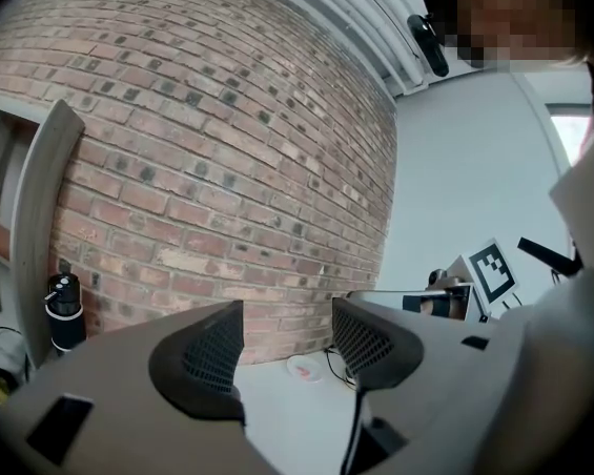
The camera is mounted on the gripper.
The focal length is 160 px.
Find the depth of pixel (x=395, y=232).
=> 0.922 m.
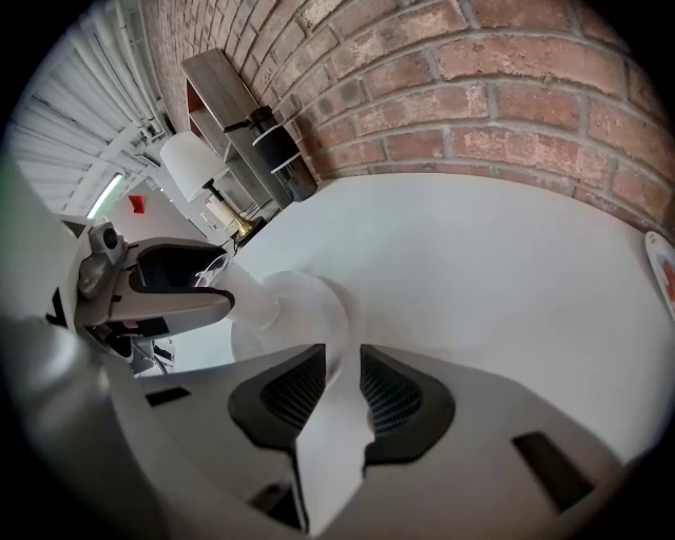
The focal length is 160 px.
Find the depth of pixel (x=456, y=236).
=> 0.142 m.
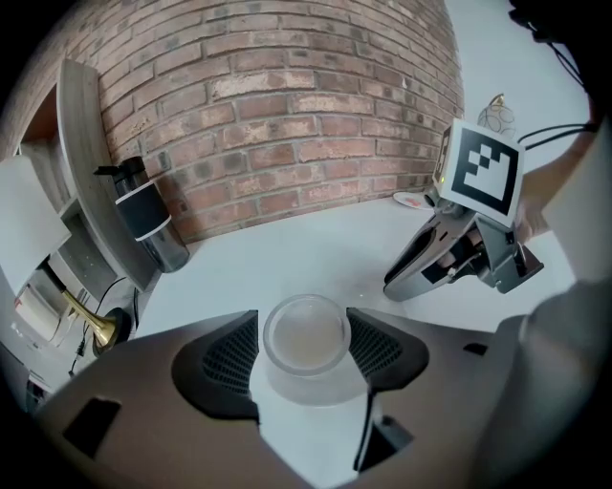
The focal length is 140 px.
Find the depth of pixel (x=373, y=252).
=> 0.257 m.
